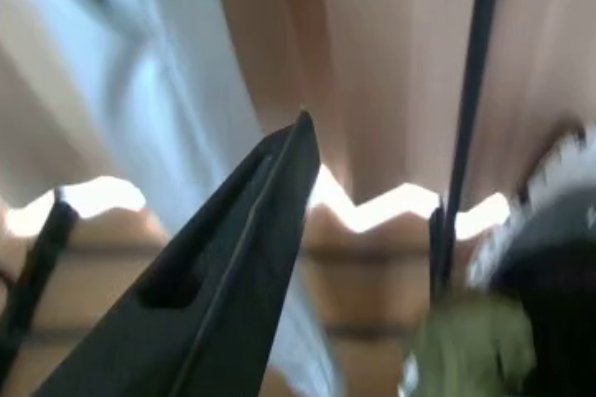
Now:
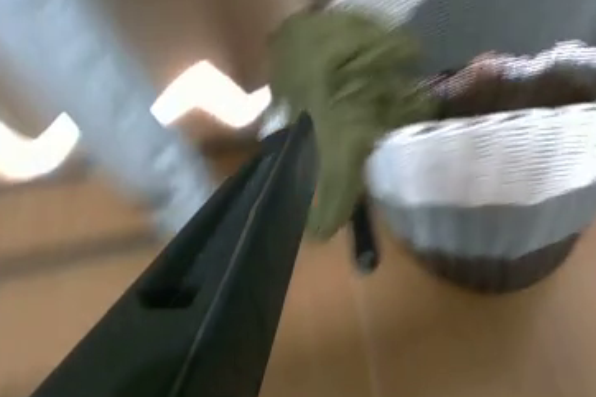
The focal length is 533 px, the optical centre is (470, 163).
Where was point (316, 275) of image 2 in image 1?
out of view
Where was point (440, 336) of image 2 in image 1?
out of view
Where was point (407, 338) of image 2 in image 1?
out of view
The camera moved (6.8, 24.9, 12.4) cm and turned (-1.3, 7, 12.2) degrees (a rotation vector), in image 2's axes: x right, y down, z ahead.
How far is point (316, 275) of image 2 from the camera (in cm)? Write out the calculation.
In image 1: out of view, so can't triangulate
Depth ≈ 77.7 cm
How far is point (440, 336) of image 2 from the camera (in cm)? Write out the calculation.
In image 1: out of view, so can't triangulate
Depth ≈ 75.6 cm
